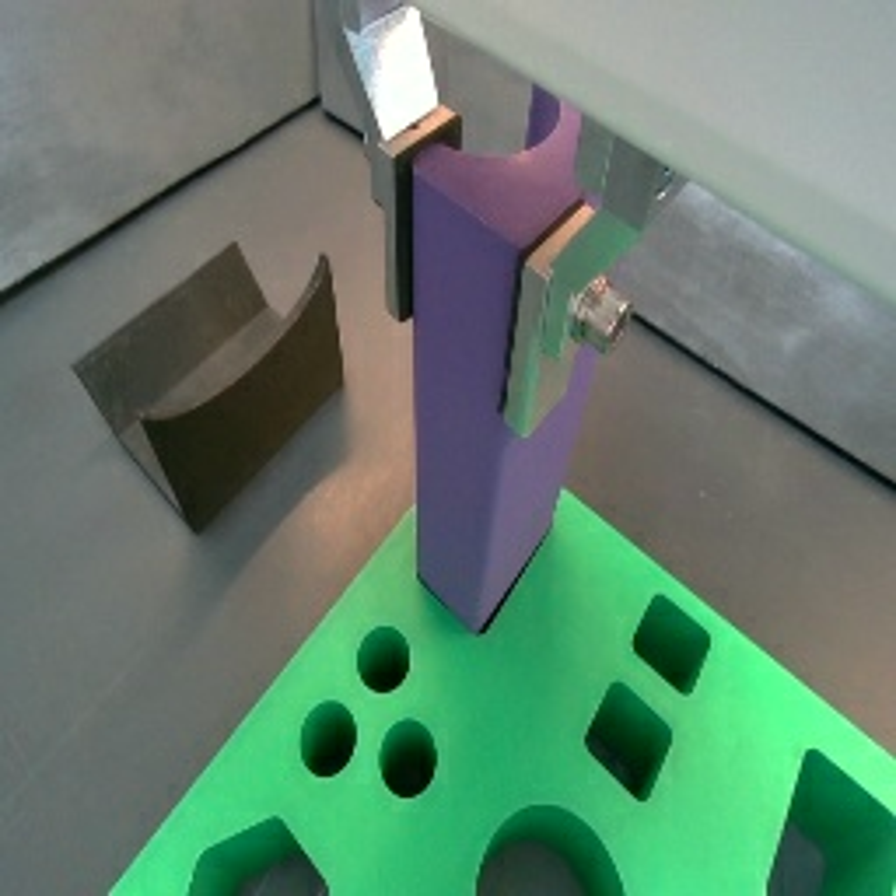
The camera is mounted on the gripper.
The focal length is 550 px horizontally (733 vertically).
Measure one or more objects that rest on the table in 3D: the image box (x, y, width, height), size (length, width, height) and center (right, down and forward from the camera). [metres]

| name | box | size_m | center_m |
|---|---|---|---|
| dark brown curved block | [74, 245, 269, 287] | [0.117, 0.108, 0.068] | [-0.145, -0.042, 0.328] |

